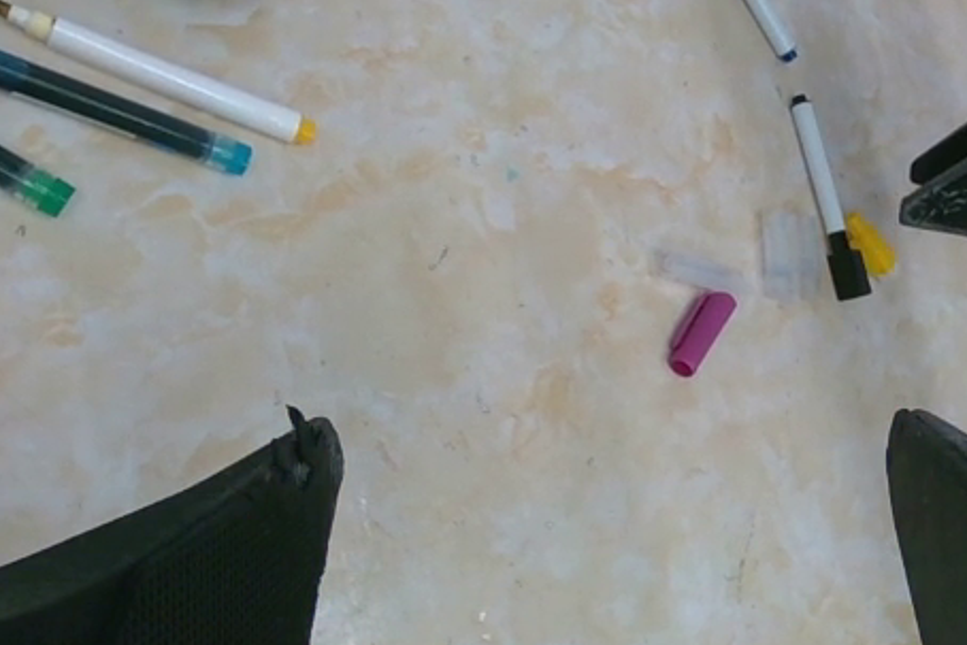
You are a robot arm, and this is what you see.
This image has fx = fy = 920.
The forward distance from the fingertips along the gripper's axis to the white pen at <175, 81> is 135 mm.
To be in line with the white pen at <175, 81>, the fingertips should slide 125 mm to the left.
